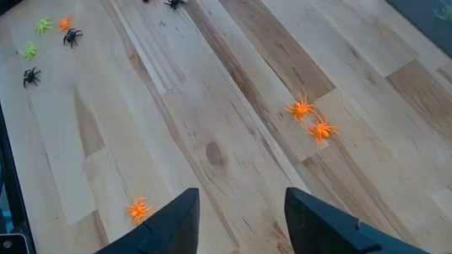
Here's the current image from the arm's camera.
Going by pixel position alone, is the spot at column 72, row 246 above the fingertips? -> no
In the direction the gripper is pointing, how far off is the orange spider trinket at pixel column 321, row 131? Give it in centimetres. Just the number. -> 18
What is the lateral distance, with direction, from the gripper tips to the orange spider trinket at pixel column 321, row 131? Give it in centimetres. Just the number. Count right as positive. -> 10
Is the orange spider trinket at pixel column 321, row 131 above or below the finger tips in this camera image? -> above
